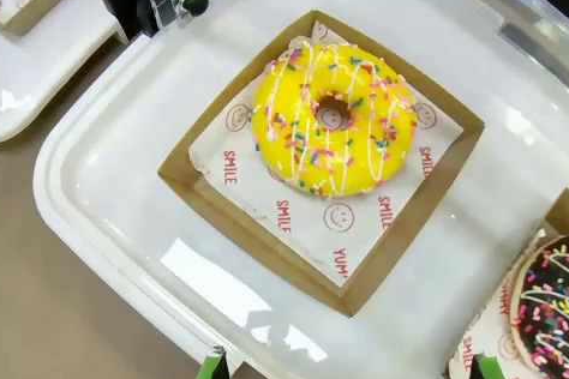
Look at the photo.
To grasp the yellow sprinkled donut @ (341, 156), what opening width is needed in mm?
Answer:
90 millimeters.
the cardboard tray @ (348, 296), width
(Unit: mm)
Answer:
135 millimeters.
